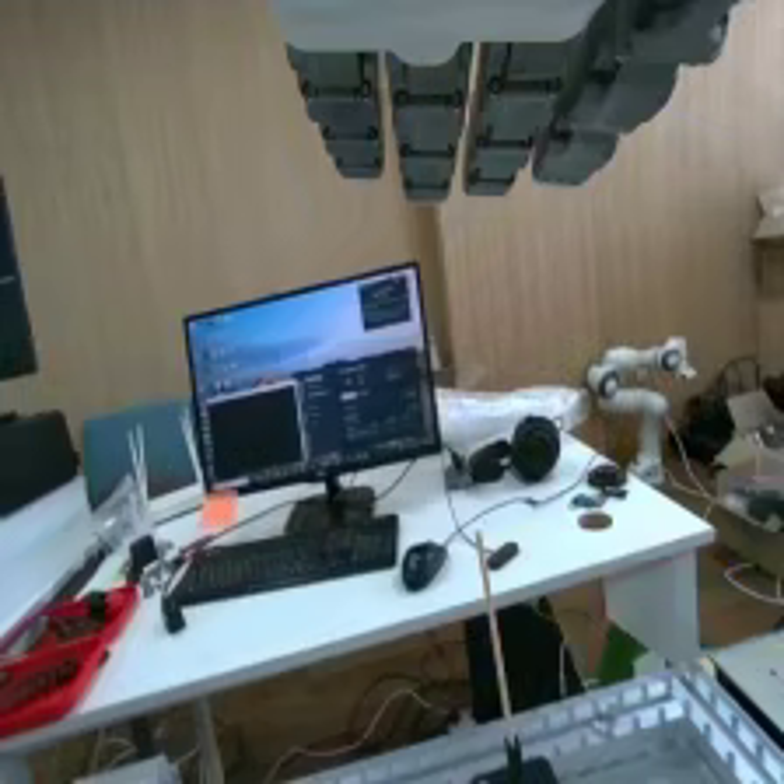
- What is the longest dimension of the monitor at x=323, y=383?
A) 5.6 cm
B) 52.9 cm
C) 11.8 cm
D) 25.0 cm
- B
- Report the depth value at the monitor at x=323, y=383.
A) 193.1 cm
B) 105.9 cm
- B
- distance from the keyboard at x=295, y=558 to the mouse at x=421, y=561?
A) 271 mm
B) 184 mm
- A
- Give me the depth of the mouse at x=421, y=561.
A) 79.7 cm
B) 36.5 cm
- A
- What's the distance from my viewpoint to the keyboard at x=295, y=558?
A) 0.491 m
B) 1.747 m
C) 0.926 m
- C
